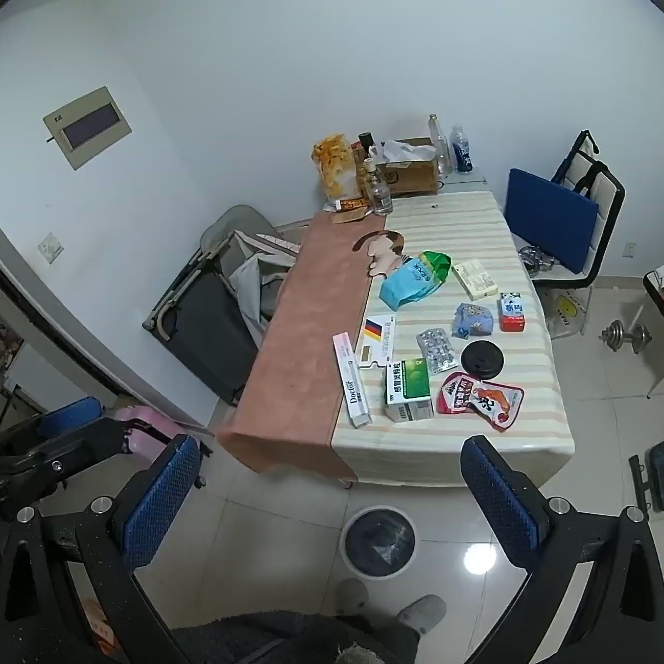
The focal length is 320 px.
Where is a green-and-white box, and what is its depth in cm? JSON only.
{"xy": [406, 377], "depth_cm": 55.2}
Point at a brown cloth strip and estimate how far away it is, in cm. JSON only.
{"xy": [284, 420], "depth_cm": 66.6}
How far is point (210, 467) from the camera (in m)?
1.49
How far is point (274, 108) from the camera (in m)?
1.04
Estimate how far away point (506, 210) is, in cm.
115.8
